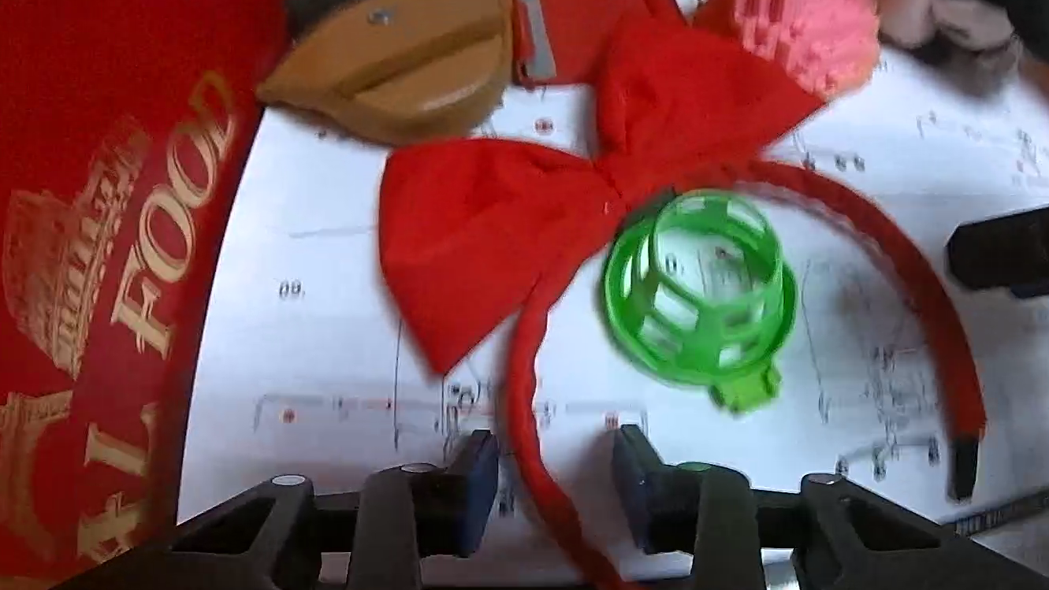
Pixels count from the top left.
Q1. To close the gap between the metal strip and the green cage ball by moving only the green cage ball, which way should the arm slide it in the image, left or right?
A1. Left

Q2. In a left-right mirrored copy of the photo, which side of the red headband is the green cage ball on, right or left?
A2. Right

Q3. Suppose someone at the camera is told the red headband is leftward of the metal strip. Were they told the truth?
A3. No

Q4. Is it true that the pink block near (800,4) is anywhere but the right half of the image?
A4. No

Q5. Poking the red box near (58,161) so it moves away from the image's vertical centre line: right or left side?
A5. Right

